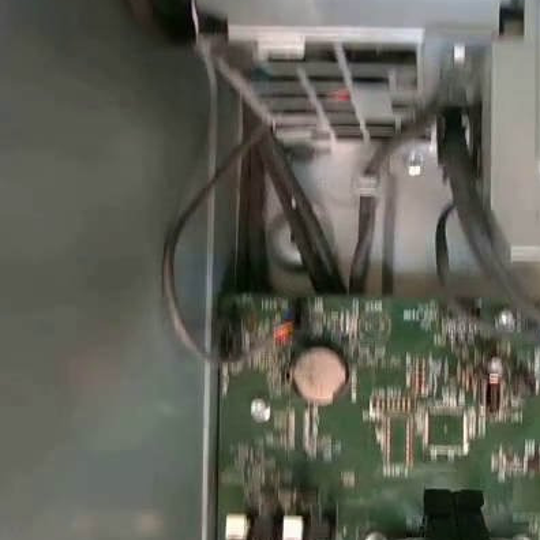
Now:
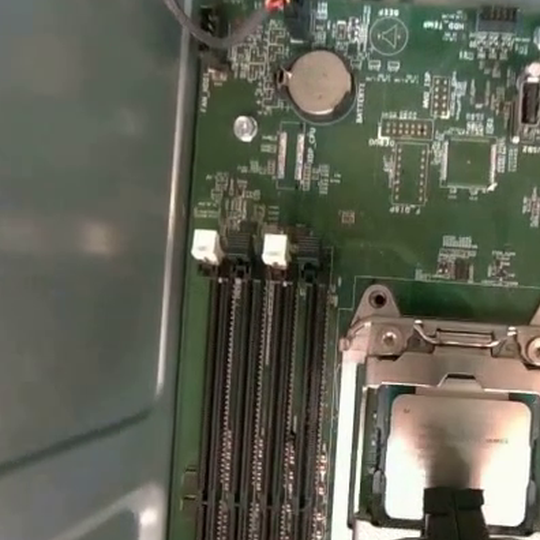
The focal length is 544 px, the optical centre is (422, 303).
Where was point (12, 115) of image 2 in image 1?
[102, 539]
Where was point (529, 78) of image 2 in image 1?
[491, 375]
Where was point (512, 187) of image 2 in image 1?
[482, 449]
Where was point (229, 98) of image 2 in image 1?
[245, 383]
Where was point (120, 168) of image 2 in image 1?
[168, 494]
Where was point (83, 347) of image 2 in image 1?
out of view
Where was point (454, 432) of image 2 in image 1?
out of view
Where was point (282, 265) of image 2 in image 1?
out of view
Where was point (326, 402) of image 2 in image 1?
out of view
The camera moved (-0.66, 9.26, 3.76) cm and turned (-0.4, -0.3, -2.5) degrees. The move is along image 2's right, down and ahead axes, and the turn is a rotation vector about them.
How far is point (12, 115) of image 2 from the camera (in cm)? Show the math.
Same point in image 1: (102, 539)
Lens distortion: too large to triangulate
Estimated depth ≈ 10.3 cm
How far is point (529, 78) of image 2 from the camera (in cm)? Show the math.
Same point in image 1: (491, 375)
Lens distortion: small
Corrected for the turn = (491, 375) rotated by (0.4, 0.3, 2.5) degrees = (491, 374)
Shift in y = 374 - 78 = 296 px
Pixels from centre = 374 - 303 = 71 px
Depth = (focal length × move down - pixels from centre × move ahead) / shift = (544 × 9.26 - 71 × 3.76) / 296 = (5037.44 - 266.96) / 296 = 4770.48 / 296 = 16.1 cm
